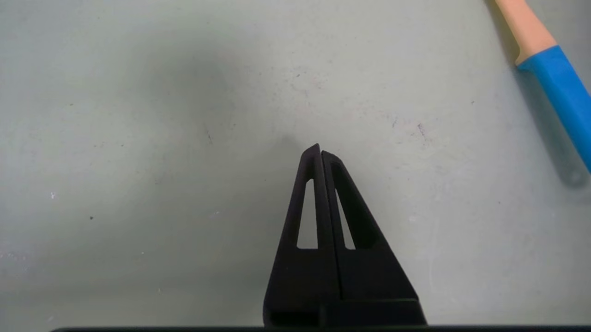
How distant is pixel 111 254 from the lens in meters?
0.159

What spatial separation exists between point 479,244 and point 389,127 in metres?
0.075

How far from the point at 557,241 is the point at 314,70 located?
0.497ft

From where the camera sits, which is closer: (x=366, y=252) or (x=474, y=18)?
(x=366, y=252)

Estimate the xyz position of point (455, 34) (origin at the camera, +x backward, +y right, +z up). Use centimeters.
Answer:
(-15.6, 8.5, 7.0)

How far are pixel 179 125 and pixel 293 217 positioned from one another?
101mm

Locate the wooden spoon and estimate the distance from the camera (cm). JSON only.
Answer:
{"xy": [549, 78], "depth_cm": 13.8}

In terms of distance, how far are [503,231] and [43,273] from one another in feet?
0.803

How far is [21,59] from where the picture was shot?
0.166 meters

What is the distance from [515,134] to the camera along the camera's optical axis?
0.152m

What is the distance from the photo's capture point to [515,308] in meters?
0.148

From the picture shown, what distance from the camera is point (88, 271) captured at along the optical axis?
16.0 centimetres

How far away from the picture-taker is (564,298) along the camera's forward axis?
0.147 meters

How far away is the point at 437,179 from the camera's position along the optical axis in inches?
6.02

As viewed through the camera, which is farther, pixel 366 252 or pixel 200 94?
pixel 200 94

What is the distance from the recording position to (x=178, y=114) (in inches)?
6.34

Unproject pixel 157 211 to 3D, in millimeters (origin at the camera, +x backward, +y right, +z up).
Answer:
(-159, -74, -23)
